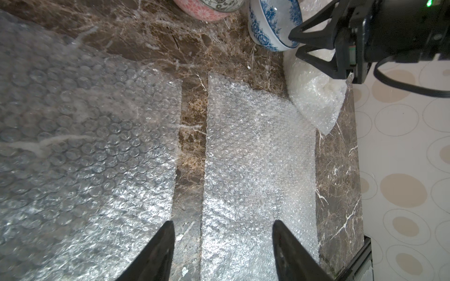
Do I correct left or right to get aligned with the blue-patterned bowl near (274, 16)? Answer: Right
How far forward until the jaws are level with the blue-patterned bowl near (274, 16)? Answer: 29.7 cm
